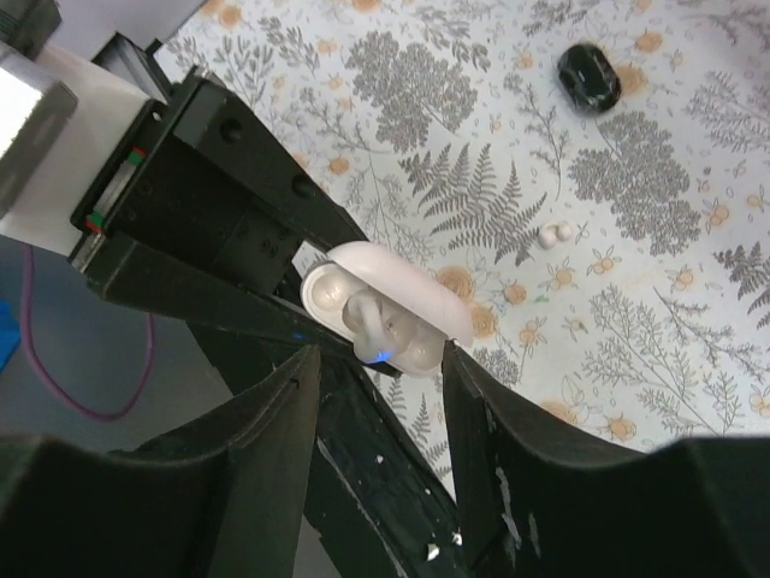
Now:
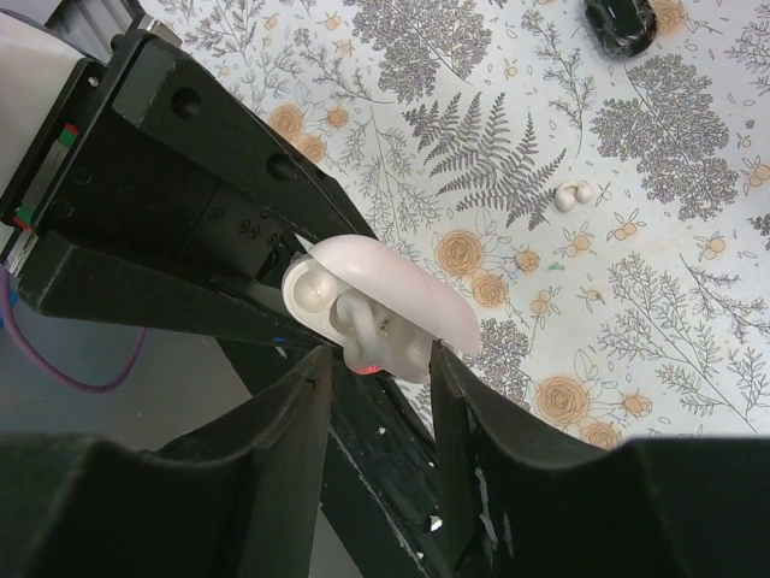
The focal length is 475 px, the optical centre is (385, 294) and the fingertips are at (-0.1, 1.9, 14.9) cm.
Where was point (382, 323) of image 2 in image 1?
[386, 325]
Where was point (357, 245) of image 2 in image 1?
[368, 249]
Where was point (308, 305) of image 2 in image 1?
[323, 306]
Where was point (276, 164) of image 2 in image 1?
[298, 183]
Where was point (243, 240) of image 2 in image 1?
[263, 258]
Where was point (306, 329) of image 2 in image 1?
[321, 327]
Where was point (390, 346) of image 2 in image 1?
[394, 344]
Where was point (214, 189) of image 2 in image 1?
[242, 210]
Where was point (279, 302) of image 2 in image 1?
[298, 304]
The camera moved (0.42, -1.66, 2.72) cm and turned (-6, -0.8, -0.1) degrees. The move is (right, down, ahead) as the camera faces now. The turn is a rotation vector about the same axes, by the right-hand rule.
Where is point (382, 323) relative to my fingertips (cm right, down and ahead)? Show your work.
Same point in image 1: (386, 325)
Lens distortion: small
Without the rotation = (386, 325) rotated by (6, 0.8, 0.1) degrees = (393, 275)
Shift in y = 275 - 323 = -48 px
Pixels from centre = 275 - 294 = -19 px
Depth = (focal length · move down - pixels from centre · move ahead) / shift = (475 · (-1.66) - (-19) · 2.72) / (-48) = (-788.5 - (-51.68)) / (-48) = -736.82 / (-48) = 15.4 cm
Right of the camera = (x - centre x) · depth / focal length = (382 - 385) · 15.4 / 475 = -0.1 cm
Down from the camera = (y - centre y) · depth / focal length = (323 - 294) · 15.4 / 475 = 0.9 cm
From the fingertips = (right, down, depth) - fingertips = (-0.1, 0.9, 15.4) - (-0.1, 1.9, 14.9) = (0.0, -1.0, 0.5) cm
If I closed now, would that point be between the fingertips? maybe
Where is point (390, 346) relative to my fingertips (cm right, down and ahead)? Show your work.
Same point in image 1: (394, 344)
Lens distortion: small
Without the rotation = (394, 344) rotated by (6, 0.8, 0.1) degrees = (401, 294)
Shift in y = 294 - 346 = -52 px
Pixels from centre = 294 - 294 = 0 px
Depth = (focal length · move down - pixels from centre · move ahead) / shift = (475 · (-1.66) - 0 · 2.72) / (-52) = (-788.5 - 0) / (-52) = -788.5 / (-52) = 15.2 cm
Right of the camera = (x - centre x) · depth / focal length = (390 - 385) · 15.2 / 475 = 0.2 cm
Down from the camera = (y - centre y) · depth / focal length = (346 - 294) · 15.2 / 475 = 1.7 cm
From the fingertips = (right, down, depth) - fingertips = (0.2, 1.7, 15.2) - (-0.1, 1.9, 14.9) = (0.3, -0.2, 0.3) cm
If I closed now, would that point be between the fingertips? yes
